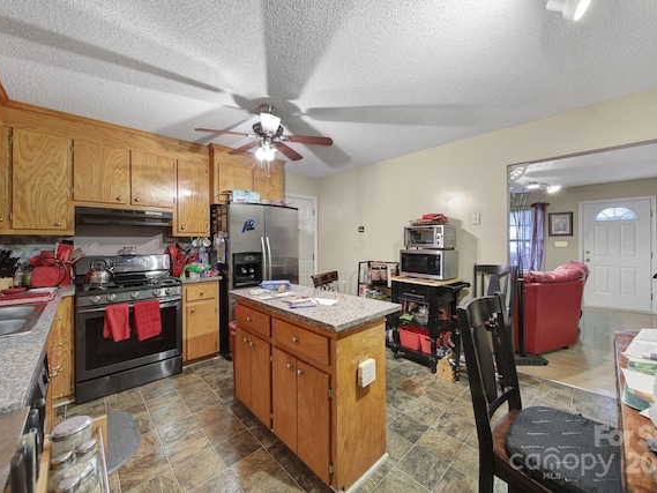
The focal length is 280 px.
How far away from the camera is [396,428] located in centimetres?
191

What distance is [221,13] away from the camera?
1.45 m

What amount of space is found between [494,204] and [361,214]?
1.83m

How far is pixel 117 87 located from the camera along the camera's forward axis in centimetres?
214

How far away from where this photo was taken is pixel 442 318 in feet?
9.32

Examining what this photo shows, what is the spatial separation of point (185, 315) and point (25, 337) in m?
1.67

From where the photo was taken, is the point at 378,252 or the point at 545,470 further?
the point at 378,252

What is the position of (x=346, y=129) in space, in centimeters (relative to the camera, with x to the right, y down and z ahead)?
(20, -118, 282)

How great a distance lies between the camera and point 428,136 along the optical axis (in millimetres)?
2978

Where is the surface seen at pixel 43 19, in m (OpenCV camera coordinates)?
(-1.45, -1.17, 1.52)

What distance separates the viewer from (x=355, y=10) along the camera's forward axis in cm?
138

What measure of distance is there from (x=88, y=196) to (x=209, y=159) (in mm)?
1206

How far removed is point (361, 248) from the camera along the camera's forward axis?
13.7ft

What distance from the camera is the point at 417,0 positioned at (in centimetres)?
130

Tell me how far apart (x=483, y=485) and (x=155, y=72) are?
2821 millimetres

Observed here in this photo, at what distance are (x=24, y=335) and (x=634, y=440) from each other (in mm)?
2203

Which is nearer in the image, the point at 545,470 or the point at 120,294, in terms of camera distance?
the point at 545,470

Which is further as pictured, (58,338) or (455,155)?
(455,155)

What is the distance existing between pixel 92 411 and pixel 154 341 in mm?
617

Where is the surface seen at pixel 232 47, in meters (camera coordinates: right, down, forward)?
(-0.56, -1.17, 1.69)

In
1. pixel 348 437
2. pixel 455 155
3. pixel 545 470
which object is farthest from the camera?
pixel 455 155

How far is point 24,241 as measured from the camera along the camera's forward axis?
269cm

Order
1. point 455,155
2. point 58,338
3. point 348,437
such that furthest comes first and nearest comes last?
point 455,155 → point 58,338 → point 348,437
